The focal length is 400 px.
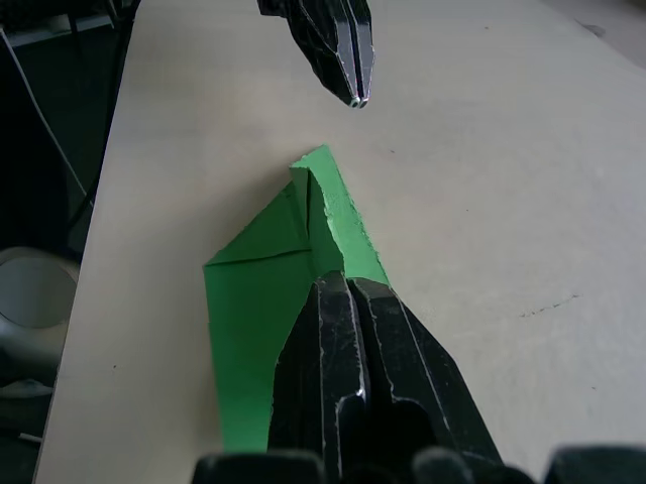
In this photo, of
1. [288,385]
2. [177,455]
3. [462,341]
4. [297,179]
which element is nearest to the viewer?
[288,385]

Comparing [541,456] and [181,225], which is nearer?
[541,456]

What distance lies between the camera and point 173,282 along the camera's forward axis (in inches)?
5.73

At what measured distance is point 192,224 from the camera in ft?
0.540

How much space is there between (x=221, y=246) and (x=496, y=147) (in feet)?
0.516

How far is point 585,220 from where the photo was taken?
19.0 centimetres

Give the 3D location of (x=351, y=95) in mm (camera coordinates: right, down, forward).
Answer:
(11, -55, 150)

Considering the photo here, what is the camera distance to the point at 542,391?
0.134 metres

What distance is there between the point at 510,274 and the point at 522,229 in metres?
0.030

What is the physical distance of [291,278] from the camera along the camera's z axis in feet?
0.498

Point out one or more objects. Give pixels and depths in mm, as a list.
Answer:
- paper [274, 292]: 148 mm

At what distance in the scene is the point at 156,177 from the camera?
7.14 inches

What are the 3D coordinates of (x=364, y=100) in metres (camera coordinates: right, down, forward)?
(0.016, -0.053, 0.151)

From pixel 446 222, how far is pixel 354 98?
2.72 inches

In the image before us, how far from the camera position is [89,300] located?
0.138 metres

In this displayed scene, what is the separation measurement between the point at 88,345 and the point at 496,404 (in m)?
0.135

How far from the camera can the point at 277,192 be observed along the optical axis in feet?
0.586

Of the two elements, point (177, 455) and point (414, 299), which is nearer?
point (177, 455)
